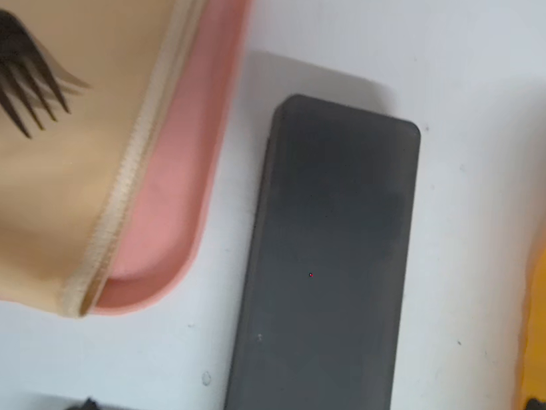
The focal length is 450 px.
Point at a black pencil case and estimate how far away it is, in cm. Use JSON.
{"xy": [322, 333], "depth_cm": 19.3}
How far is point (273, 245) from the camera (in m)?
0.191
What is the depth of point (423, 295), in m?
0.228
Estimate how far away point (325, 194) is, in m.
0.198
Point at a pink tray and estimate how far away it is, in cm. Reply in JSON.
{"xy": [206, 56], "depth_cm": 21.0}
